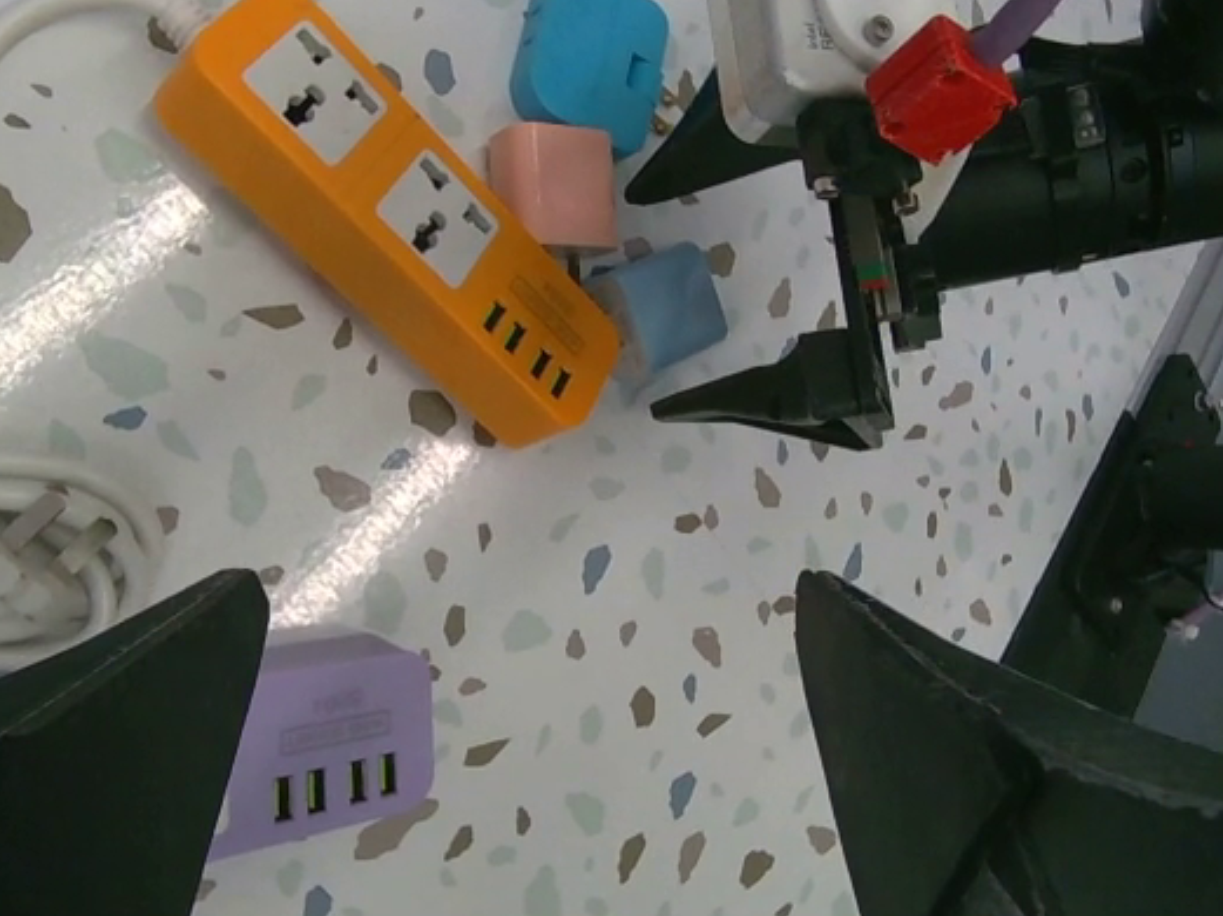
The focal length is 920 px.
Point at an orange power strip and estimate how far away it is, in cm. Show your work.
Location: (271, 97)
Edge pixels: (204, 29), (588, 413)
Apparent size = √((588 − 204)² + (413 − 29)²) = 543 px
Actual size ≈ 15.7 cm
Distance = focal length × actual size / apparent size = 920 × 15.7 / 543 = 26.6 cm
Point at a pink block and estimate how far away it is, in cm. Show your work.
Location: (548, 167)
Edge pixels: (553, 125), (553, 247)
Apparent size = 247 − 125 = 122 px
Actual size ≈ 4.3 cm
Distance = focal length × actual size / apparent size = 920 × 4.3 / 122 = 32.4 cm
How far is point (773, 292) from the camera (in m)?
0.41
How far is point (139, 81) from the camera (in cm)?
26.7
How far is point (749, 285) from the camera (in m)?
0.40
